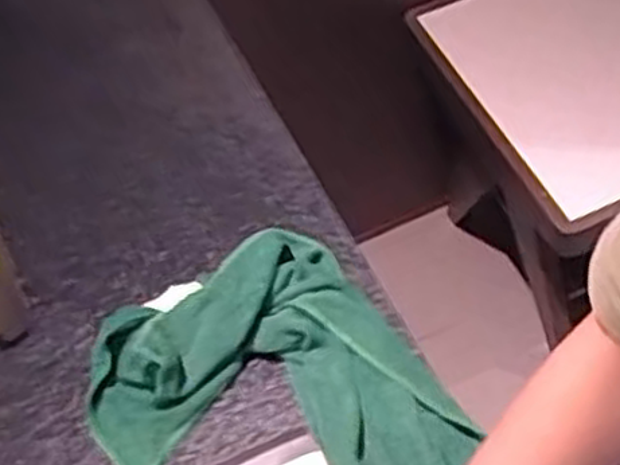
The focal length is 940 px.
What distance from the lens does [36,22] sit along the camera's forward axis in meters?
0.930

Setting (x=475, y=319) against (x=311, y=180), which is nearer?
(x=311, y=180)

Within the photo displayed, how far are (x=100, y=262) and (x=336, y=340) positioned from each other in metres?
0.209

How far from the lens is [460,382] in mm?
1608

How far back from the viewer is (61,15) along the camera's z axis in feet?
3.087

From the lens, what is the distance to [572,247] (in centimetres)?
123.1

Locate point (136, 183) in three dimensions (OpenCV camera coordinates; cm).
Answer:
(-12.9, -3.5, 79.6)

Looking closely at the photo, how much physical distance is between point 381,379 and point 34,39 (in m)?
0.482

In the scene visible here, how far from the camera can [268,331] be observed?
0.655 metres

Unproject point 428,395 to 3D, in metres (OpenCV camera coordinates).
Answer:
(0.078, 0.107, 0.610)

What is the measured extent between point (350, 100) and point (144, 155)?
1.045m

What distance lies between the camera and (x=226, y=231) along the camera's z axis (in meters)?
0.748

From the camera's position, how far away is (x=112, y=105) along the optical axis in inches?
33.73

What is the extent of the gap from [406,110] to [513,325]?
49.1cm

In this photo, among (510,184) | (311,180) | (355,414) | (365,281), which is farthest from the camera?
(510,184)

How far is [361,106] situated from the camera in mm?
1837

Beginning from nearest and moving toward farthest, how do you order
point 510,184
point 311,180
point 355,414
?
1. point 355,414
2. point 311,180
3. point 510,184

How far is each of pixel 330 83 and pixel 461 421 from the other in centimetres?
124.7

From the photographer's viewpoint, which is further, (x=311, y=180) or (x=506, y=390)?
(x=506, y=390)

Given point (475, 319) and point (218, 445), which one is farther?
point (475, 319)

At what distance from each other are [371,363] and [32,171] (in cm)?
34.0

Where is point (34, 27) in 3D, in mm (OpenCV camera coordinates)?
(-230, -173, 926)

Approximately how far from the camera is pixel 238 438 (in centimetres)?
63.1
